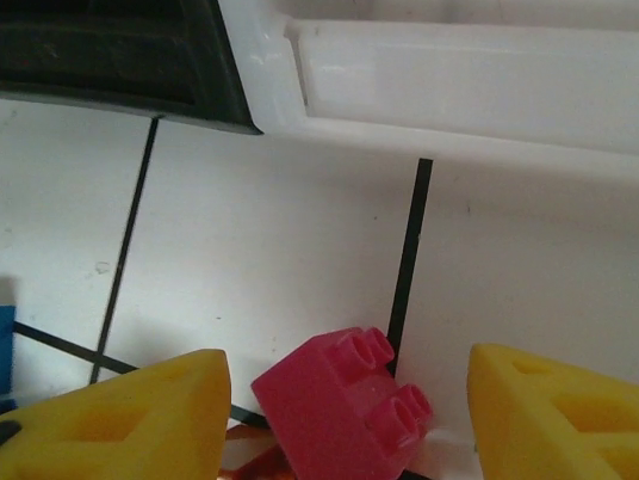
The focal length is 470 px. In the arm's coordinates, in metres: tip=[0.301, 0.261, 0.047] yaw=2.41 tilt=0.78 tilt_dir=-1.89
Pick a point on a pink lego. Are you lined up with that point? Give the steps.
Pink lego: pixel (342, 420)
Where the gripper would land if it went straight down: (362, 367)
Offset right in the picture ≈ -0.003 m
Offset up in the picture ≈ -0.010 m
Picture right, in the arm's axes = (cos(yaw), sin(yaw)) = (cos(2.41), sin(2.41)) = (-0.744, 0.668)
Picture up, in the arm's axes = (-sin(yaw), cos(yaw)) = (-0.668, -0.744)
Move = offset right * picture right + offset up * picture up = -0.003 * (-0.744, 0.668) + (-0.010) * (-0.668, -0.744) = (0.009, 0.005) m
New position = tip + move = (0.301, 0.261) + (0.009, 0.005) = (0.310, 0.266) m
Distance to move = sqrt(0.009^2 + 0.005^2) = 0.010 m
Lined up (within 0.02 m)? 0.010 < 0.02, so yes
